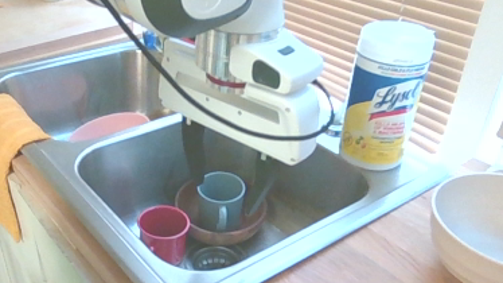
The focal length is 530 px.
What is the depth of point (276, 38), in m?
0.496
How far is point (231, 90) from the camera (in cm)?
54.4
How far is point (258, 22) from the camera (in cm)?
47.8
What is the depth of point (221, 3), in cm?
42.3
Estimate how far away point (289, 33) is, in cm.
51.8
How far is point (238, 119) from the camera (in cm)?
55.1
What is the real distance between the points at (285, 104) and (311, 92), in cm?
2.7
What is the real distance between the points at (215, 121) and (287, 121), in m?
0.090
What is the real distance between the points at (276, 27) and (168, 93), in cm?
15.7
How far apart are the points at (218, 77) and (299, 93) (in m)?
0.085
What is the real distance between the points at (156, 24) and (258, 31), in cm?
10.8
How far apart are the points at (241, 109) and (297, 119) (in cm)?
6.9
